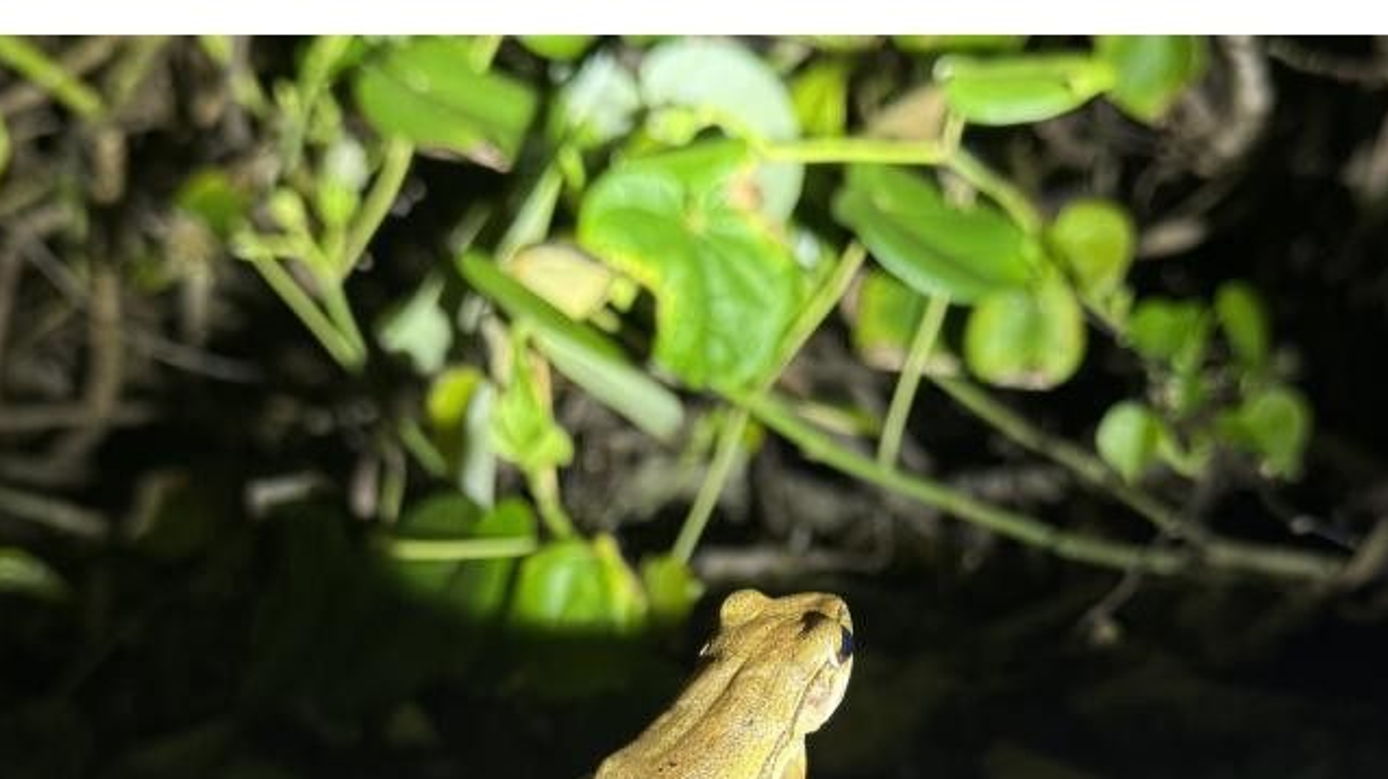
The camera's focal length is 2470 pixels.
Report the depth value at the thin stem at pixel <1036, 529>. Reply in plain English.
The camera is 0.362 m from the thin stem at pixel <1036, 529>.
